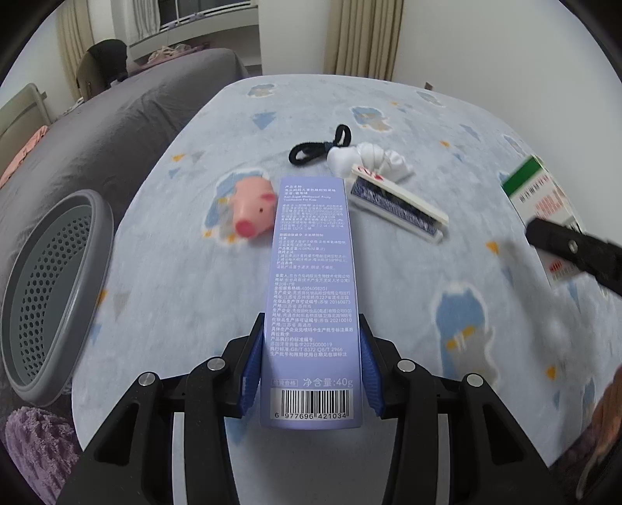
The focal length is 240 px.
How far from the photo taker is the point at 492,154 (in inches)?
10.43

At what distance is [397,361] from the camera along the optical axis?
7.8 centimetres

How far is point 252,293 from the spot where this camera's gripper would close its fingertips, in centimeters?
4.2

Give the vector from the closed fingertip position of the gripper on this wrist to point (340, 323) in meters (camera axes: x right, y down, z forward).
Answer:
(0.013, -0.006, -0.026)

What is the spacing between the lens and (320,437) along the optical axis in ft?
0.332

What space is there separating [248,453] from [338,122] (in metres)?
0.335

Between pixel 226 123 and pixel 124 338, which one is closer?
pixel 124 338

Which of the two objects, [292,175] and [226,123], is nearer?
[292,175]

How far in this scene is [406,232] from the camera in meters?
0.174

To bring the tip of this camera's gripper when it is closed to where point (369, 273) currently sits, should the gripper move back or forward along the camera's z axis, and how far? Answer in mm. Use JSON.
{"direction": "forward", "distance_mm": 24}

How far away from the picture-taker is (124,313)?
0.131m

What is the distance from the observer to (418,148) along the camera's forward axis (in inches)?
9.58

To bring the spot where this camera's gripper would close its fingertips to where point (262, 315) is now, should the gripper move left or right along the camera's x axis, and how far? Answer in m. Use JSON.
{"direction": "left", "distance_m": 0.023}

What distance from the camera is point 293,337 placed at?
0.101m

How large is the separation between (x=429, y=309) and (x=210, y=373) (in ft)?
0.437

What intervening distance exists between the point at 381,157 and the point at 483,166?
0.191 meters

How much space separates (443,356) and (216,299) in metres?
0.149

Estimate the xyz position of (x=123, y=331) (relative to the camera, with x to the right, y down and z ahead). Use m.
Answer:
(-0.134, 0.051, 0.124)

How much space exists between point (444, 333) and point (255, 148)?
0.242m

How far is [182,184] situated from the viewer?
0.201m

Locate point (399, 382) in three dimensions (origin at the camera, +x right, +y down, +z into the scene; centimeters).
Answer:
(3.0, 4.2, 7.1)

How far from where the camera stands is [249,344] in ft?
0.300

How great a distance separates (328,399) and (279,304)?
0.160 ft

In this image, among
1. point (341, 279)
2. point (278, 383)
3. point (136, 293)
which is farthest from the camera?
point (136, 293)

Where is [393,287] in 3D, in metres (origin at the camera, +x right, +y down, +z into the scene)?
(0.054, 0.018, 0.150)

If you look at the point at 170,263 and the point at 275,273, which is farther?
the point at 170,263

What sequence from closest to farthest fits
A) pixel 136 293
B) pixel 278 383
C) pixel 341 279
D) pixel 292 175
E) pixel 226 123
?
1. pixel 278 383
2. pixel 341 279
3. pixel 136 293
4. pixel 292 175
5. pixel 226 123
